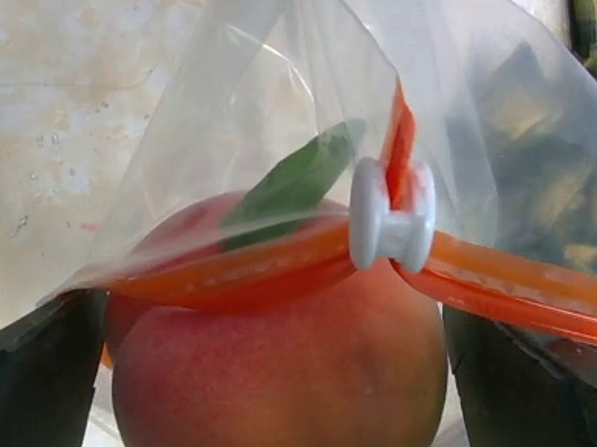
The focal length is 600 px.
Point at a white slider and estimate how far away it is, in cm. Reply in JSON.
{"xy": [381, 233], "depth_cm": 9.9}
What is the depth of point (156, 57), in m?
0.289
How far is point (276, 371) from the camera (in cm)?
11.5
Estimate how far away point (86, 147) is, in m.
0.268
